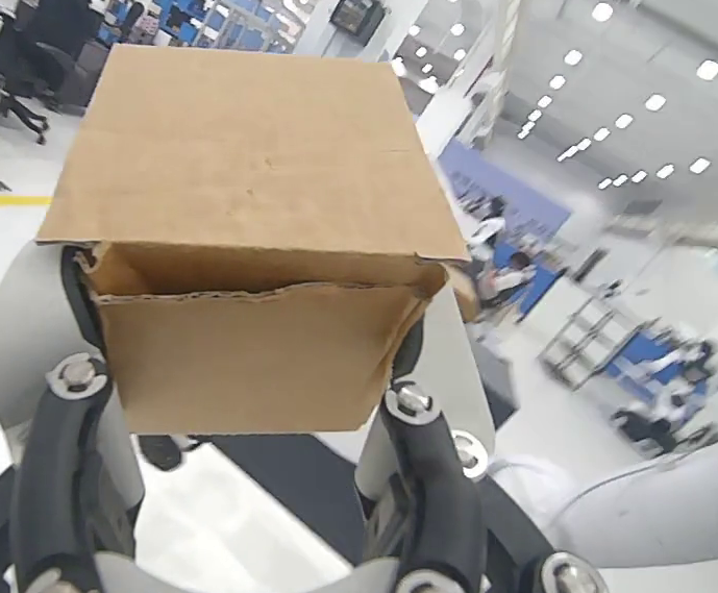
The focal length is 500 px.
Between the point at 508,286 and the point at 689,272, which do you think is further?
the point at 689,272

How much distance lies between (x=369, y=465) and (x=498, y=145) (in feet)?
27.20

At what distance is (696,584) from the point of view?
12.201ft

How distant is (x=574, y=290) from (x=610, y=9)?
3.34 m

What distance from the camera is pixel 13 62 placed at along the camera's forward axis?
114.50 inches

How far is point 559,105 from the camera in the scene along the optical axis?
24.886ft

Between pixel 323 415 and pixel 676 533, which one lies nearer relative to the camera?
pixel 323 415

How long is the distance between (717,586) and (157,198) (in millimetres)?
5069

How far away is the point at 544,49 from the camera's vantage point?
721.6cm

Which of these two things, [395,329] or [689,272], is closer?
[395,329]

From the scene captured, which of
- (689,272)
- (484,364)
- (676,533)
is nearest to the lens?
(676,533)

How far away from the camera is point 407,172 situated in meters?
0.12

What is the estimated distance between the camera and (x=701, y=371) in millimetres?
5957

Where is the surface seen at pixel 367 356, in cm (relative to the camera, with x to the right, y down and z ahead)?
(0.2, 1.5, 12.5)

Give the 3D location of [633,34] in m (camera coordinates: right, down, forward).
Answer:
(3.159, -3.031, 6.245)

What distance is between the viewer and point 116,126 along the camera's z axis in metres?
0.10

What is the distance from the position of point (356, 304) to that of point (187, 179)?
4.5cm

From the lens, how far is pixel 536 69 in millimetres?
7411

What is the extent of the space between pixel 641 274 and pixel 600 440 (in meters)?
3.07

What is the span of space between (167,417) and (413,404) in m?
0.07

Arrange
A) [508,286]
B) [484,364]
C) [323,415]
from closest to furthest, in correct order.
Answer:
1. [323,415]
2. [484,364]
3. [508,286]

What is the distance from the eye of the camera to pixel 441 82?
306.21 inches

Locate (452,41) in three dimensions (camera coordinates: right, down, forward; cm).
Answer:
(137.0, -372.7, 750.9)
